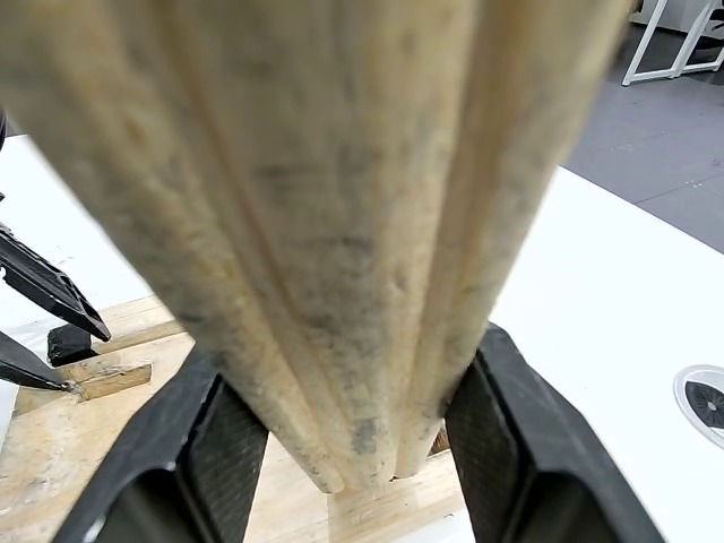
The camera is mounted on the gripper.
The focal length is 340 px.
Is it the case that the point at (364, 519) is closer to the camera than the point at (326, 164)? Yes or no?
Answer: no
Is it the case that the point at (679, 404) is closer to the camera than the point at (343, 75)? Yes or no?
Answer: no
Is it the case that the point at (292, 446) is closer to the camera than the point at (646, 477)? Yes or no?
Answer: yes
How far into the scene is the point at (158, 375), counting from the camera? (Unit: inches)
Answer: 7.3 inches
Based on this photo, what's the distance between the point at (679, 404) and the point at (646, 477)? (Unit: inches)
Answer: 2.1 inches
